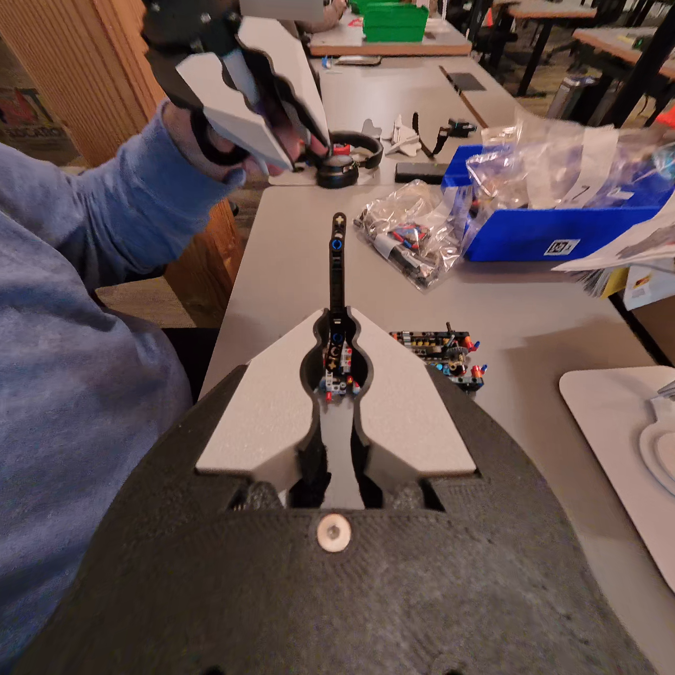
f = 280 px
> In three-dimensional space, how far apart are the grey table at pixel (493, 328) and the point at (459, 276)? Use a full sentence.
As the crow flies, the grey table at pixel (493, 328) to the point at (459, 276) is 11.0 centimetres.
> Taking 40 centimetres as the threshold, is the long black beam at pixel (336, 270) beyond it from the camera? True or false?
False
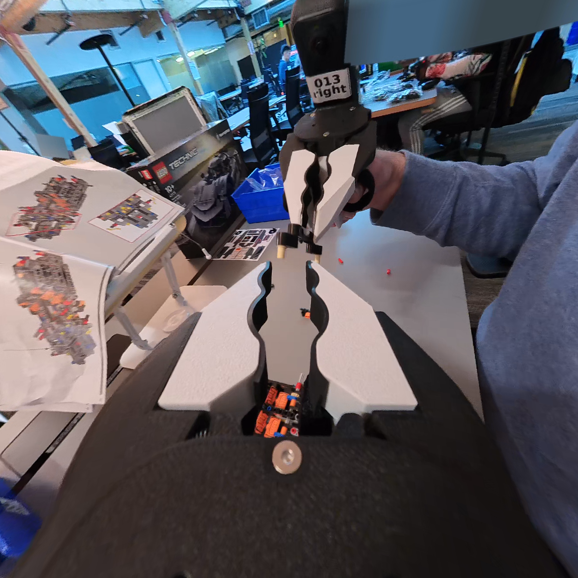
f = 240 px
> In three-dimensional space, how far apart are the sticker sheet at pixel (247, 245) and the lego box at pixel (175, 175)? Use a full sentence.
As the crow flies, the sticker sheet at pixel (247, 245) to the lego box at pixel (175, 175) is 24.5 centimetres.
> Taking 65 centimetres as the threshold, is the point at (141, 204) beyond it from the camera? True or false?
False
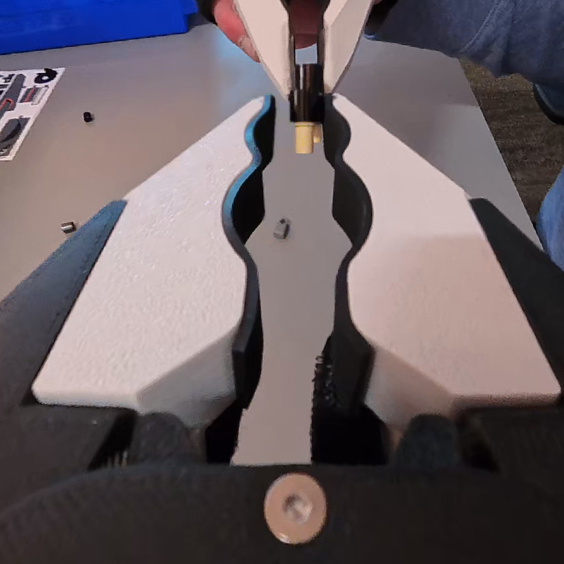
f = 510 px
> In three-dimensional space, how far apart are the point at (244, 226) and the tan pin at pixel (307, 133)? Use a full sentence.
As the crow flies, the point at (244, 226) to the tan pin at pixel (307, 133) is 3.7 centimetres.
> Taking 4.3 centimetres as the threshold, is the point at (244, 226) beyond it from the camera? True or false?
True
